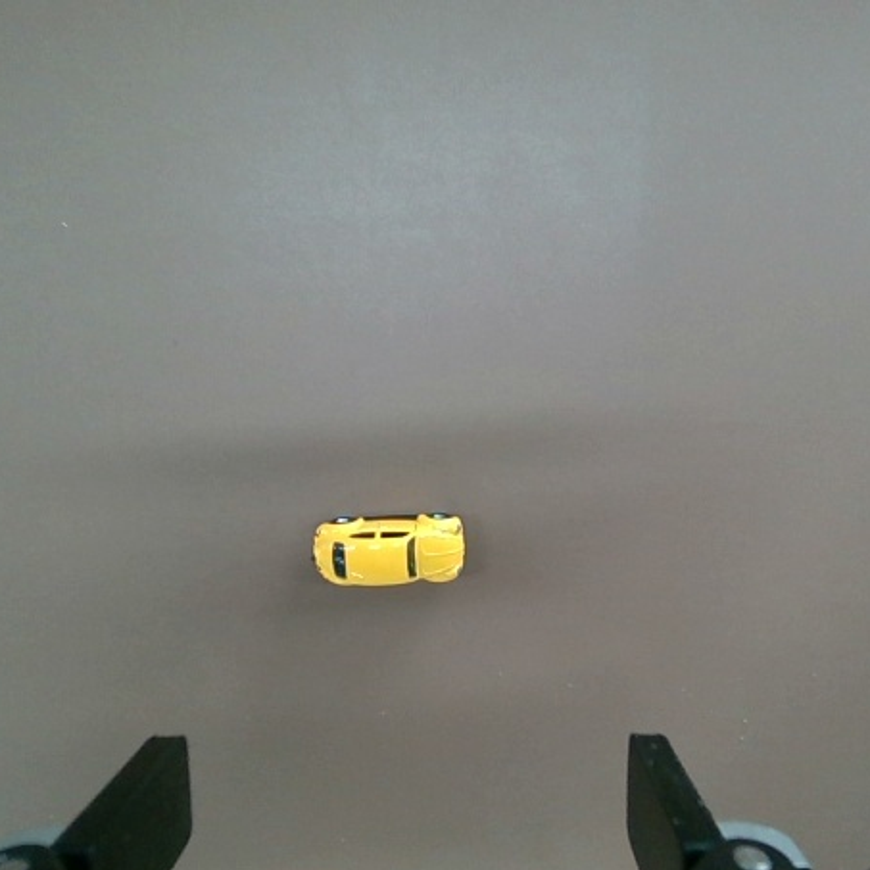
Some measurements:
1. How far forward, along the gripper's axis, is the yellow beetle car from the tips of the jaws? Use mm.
341 millimetres ahead.
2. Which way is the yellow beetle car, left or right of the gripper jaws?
The yellow beetle car? left.
